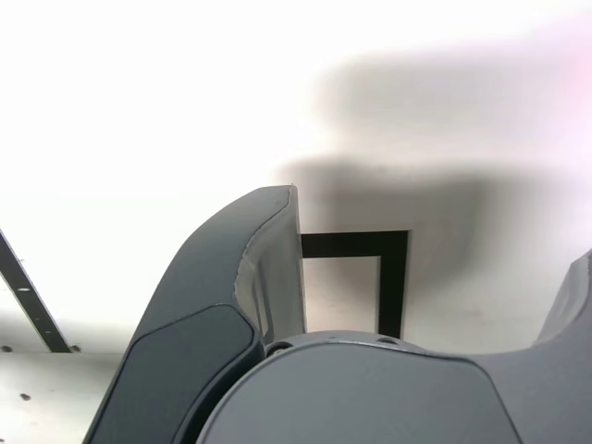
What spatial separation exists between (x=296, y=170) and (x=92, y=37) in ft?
0.40

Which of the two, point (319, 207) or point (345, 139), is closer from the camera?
point (345, 139)

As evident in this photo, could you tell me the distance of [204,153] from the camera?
202mm

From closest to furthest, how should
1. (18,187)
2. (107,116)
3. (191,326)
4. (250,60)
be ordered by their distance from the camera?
(191,326), (250,60), (107,116), (18,187)

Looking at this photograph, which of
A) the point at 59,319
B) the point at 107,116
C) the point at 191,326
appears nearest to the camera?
the point at 191,326

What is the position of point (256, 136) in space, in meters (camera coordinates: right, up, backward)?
(-0.020, 0.046, -0.195)

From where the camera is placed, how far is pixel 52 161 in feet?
0.70

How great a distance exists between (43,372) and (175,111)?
280 mm

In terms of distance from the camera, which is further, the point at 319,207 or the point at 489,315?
the point at 489,315

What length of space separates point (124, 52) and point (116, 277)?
15.1 cm

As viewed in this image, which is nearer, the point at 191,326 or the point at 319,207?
the point at 191,326

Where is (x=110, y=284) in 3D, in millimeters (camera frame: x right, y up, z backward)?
(-131, -44, -258)

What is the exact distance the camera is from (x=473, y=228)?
21.1 cm

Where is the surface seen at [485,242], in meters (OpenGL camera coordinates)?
(0.115, -0.012, -0.214)

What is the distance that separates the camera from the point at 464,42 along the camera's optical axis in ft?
0.54

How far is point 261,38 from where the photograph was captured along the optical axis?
17.1 cm

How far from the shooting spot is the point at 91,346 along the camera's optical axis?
29.5 cm

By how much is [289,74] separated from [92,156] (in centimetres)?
12.5

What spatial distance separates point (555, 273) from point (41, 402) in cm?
44.4

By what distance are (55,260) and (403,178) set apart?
0.787 feet

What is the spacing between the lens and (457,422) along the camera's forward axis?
1.92 inches

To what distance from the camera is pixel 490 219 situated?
0.679 ft

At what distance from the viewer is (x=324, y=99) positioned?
182 mm
